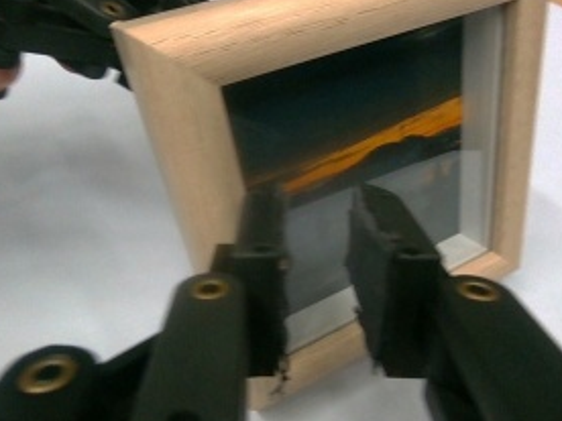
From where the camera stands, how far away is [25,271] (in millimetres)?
188

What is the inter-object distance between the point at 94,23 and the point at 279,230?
75 mm

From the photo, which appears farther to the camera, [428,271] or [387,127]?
[387,127]

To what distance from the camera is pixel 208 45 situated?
0.082 metres

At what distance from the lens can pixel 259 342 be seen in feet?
0.254

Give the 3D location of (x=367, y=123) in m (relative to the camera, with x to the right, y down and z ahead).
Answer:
(0.026, -0.026, 0.133)

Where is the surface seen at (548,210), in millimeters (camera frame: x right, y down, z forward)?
(127, 0, 212)

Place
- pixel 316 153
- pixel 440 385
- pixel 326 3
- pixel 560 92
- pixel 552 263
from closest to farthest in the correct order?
pixel 440 385
pixel 326 3
pixel 316 153
pixel 552 263
pixel 560 92

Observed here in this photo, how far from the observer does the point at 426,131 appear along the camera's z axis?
14.5 centimetres

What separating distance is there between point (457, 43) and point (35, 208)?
194 millimetres

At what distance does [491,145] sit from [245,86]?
102 millimetres

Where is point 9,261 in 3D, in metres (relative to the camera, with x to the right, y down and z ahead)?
(-0.119, 0.022, 0.191)

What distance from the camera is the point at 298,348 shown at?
0.450ft

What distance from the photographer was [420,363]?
8.0 cm

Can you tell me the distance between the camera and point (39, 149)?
9.27 inches

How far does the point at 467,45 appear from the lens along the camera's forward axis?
0.138 meters

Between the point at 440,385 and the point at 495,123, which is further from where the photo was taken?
the point at 495,123

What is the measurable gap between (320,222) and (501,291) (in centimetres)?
6.3

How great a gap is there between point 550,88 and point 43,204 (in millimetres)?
298

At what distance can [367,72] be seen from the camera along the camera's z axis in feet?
0.412

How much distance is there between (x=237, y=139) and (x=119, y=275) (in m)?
0.118

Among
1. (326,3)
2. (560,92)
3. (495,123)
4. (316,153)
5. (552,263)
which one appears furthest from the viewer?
(560,92)
